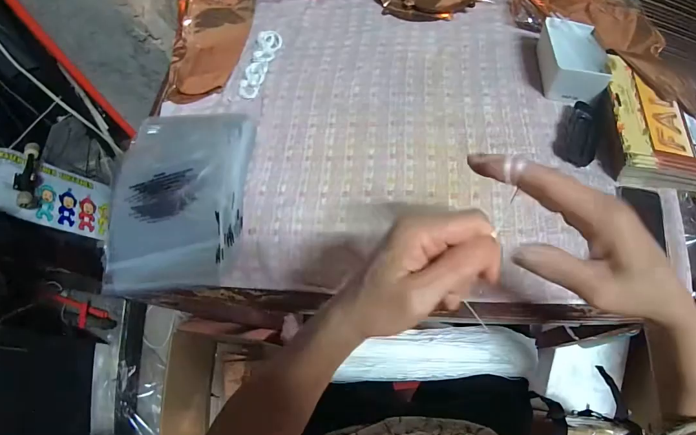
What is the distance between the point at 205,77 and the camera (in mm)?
664

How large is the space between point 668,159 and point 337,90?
502 mm

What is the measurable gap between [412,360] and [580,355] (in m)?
0.612

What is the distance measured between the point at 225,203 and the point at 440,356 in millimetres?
387

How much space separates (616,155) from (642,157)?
0.063 m

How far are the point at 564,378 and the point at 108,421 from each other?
135.4cm

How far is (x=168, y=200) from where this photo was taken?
0.541 m

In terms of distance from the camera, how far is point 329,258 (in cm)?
49.5

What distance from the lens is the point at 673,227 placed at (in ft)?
1.423

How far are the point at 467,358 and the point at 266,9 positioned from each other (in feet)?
2.424

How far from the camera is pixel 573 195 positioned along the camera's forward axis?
22.0 centimetres

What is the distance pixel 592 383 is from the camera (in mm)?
851

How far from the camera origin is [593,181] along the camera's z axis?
1.587ft

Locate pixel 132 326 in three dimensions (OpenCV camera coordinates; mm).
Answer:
(-717, 338, 1141)

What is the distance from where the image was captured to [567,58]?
491 millimetres

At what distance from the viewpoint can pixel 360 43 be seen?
2.088 feet

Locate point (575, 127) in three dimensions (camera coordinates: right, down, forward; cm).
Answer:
(33.1, -14.2, 51.2)

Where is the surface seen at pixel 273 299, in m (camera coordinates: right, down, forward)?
(-0.093, 0.100, 0.484)
